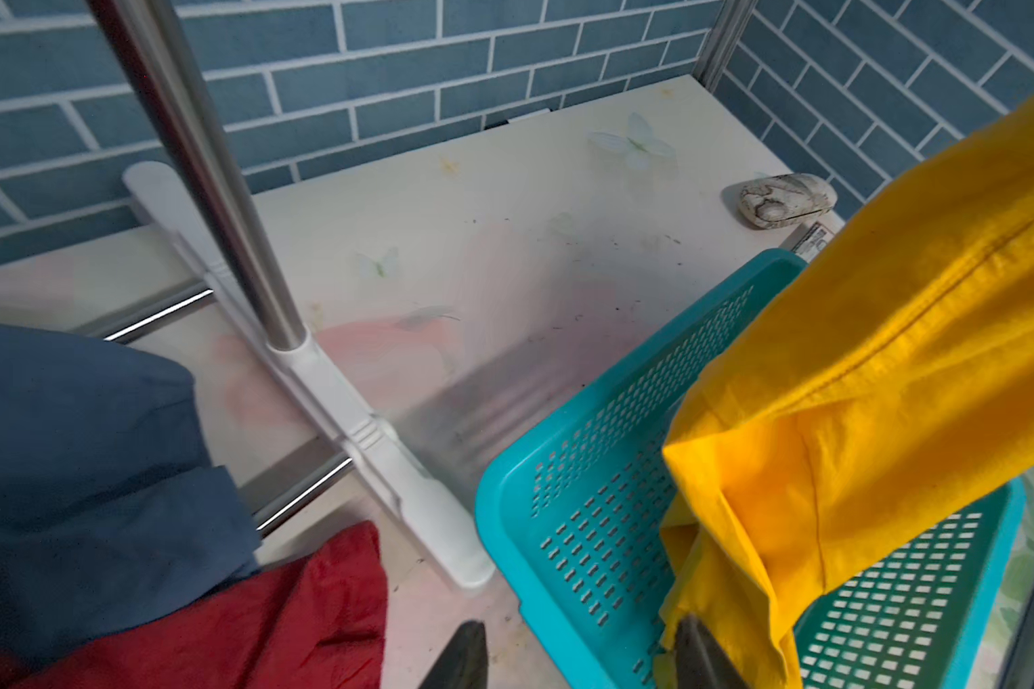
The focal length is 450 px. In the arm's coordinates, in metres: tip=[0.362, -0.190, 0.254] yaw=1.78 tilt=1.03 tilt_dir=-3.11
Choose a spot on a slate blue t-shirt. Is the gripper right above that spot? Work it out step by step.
Slate blue t-shirt: pixel (71, 438)
Where the gripper would land: (481, 648)
Offset right in the image ≈ -0.242 m
Offset up in the image ≈ 0.097 m
Image right, in the arm's axes = (cos(yaw), sin(yaw)) = (cos(1.78), sin(1.78)) = (-0.208, 0.978)
Image up, in the arm's axes = (-sin(yaw), cos(yaw)) = (-0.978, -0.208)
Move = offset right × image right + offset up × image up = -0.242 × (-0.208, 0.978) + 0.097 × (-0.978, -0.208) = (-0.045, -0.257) m
New position = tip + move = (0.362, -0.190) + (-0.045, -0.257) = (0.317, -0.447) m
Distance to move = √((-0.045)² + (-0.257)²) = 0.261 m
Lined up (within 0.02 m)? 0.261 ≥ 0.02, so no
